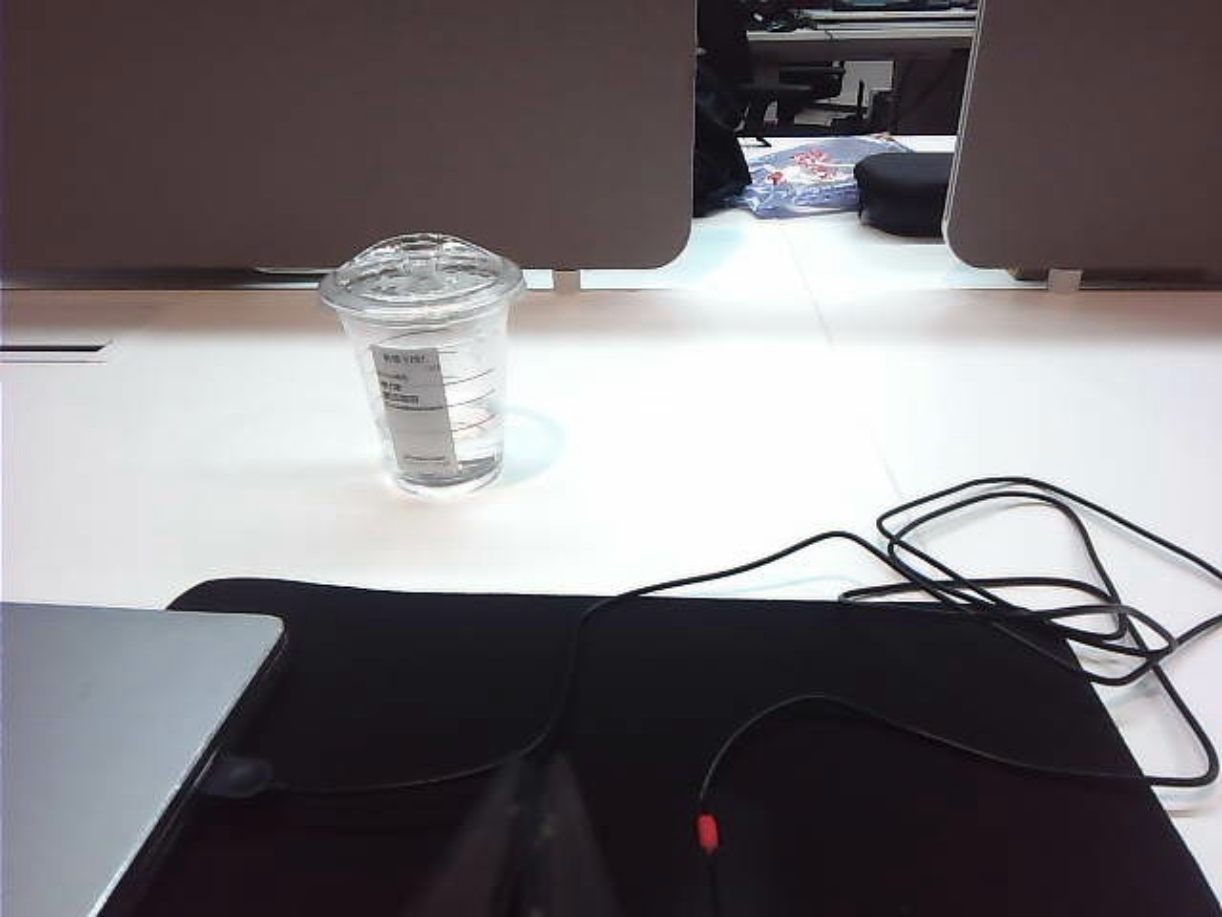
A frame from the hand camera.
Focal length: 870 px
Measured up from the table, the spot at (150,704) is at 1.0 in.
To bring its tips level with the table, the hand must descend 6.2 in.
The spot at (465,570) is 0.0 in above the table.
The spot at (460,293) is 4.2 in above the table.
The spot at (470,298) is 4.2 in above the table.
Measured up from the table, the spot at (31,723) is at 1.0 in.
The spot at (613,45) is 7.5 in above the table.
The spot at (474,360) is 2.9 in above the table.
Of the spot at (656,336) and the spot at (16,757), the spot at (656,336) is lower.
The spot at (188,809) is 0.7 in above the table.
